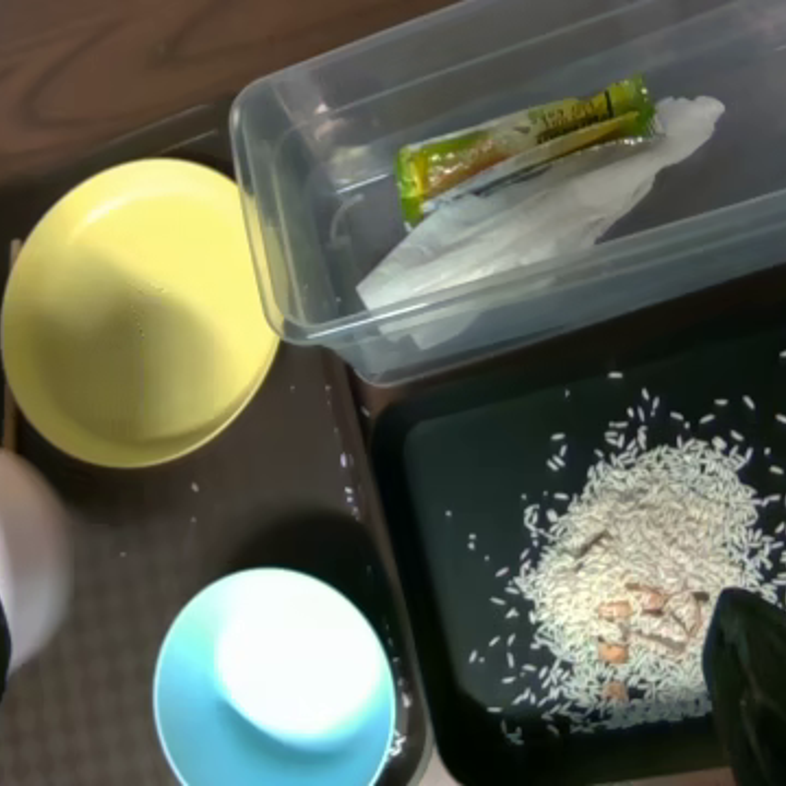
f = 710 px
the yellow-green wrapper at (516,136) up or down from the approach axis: Up.
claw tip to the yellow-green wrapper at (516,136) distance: 0.33 metres.
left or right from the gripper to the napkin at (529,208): Right.
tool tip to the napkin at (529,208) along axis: 0.29 metres.
